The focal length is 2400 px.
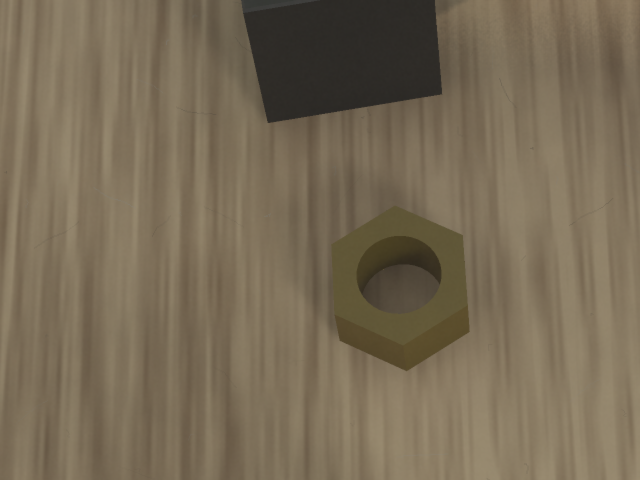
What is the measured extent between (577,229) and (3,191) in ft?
0.578

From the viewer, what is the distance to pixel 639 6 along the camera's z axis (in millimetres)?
749

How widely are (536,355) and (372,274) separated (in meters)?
0.055

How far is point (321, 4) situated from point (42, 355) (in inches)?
5.33

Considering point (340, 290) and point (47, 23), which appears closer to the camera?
point (340, 290)

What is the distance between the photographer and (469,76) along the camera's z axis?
74.4 centimetres

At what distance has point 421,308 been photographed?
2.265 ft

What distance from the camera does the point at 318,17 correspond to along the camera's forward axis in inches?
27.10

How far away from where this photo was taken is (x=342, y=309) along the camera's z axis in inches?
27.25

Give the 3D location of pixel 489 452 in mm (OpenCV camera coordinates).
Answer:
(49, 61, 692)

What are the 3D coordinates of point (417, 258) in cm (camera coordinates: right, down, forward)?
(2.9, 0.5, 71.3)

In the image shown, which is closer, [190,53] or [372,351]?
[372,351]

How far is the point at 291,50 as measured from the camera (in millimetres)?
703

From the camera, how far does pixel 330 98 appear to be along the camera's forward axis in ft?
2.405

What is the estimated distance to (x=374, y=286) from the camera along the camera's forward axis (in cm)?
71.7

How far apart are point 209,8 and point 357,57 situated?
0.070 meters

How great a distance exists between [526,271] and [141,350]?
0.383 feet

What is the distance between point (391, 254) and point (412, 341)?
35 millimetres

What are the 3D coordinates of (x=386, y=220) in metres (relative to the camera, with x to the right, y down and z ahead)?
(0.019, -0.006, 0.703)

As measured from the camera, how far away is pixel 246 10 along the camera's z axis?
680 mm

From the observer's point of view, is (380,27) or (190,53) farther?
(190,53)
